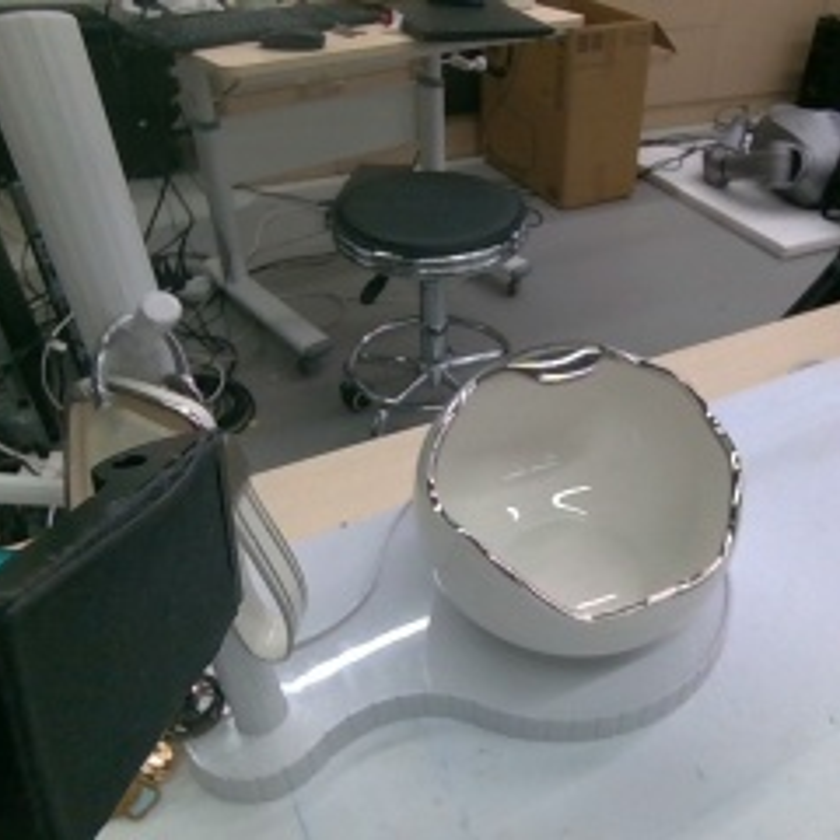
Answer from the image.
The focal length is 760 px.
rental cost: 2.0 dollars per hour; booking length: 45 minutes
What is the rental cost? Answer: The rental cost is 2.0 dollars per hour.
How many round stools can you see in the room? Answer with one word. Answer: One
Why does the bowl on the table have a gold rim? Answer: The bowl's rim is actually shiny silver, not gold.
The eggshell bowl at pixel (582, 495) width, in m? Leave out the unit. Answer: 0.129
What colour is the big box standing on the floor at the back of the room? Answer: The big box on the floor is brown.
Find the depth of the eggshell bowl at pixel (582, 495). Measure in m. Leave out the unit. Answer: 0.369
